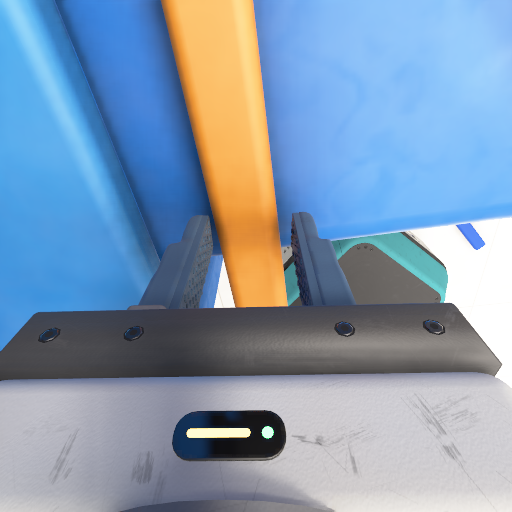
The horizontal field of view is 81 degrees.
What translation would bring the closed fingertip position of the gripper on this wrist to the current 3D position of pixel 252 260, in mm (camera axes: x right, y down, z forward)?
(1, 17, 7)

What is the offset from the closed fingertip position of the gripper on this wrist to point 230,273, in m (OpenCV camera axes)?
(-0.013, 0.024, 0.014)

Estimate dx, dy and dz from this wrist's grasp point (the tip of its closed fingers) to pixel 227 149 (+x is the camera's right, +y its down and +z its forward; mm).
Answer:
(-11, -35, -26)

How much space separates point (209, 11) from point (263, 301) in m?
0.143

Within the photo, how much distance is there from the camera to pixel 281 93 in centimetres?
14.5

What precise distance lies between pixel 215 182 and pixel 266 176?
0.98 inches

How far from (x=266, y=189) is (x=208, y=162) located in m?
0.031

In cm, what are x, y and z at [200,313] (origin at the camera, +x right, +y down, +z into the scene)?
(-1.4, 1.5, 7.7)

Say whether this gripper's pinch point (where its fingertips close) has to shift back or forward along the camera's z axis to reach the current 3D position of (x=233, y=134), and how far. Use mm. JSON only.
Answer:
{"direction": "back", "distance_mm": 30}

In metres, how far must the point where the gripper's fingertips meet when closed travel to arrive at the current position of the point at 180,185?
0.049

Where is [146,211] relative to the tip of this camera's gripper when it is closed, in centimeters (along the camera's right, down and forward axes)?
(-6.3, -1.3, 1.6)

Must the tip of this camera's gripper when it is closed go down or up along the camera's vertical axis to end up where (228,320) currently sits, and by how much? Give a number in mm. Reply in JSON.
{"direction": "down", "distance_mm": 30}

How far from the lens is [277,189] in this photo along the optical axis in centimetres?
17.1

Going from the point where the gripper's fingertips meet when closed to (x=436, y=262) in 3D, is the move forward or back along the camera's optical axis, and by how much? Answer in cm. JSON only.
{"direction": "forward", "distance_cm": 68.7}

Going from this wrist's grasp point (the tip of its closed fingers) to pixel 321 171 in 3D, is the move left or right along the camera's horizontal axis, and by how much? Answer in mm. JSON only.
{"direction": "right", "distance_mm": 39}

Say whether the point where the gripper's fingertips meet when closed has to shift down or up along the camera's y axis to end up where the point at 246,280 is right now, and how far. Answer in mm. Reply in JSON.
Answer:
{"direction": "down", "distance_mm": 29}

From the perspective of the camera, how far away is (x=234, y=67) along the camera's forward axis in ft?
0.392

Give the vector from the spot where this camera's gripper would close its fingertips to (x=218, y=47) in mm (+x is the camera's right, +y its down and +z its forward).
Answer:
(-12, -67, -47)

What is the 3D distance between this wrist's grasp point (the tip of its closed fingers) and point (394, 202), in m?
0.086

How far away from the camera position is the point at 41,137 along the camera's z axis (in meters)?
0.129
